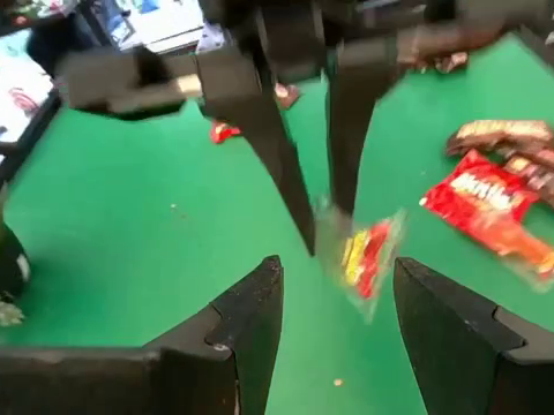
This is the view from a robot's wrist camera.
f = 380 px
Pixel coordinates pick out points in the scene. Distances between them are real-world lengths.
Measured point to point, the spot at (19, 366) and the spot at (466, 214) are 312 millimeters apart.
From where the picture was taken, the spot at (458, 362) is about 67 millimeters away.
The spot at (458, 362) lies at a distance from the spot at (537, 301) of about 229 millimeters.
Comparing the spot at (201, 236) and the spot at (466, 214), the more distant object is the spot at (201, 236).
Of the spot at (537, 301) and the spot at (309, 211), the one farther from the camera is the spot at (537, 301).
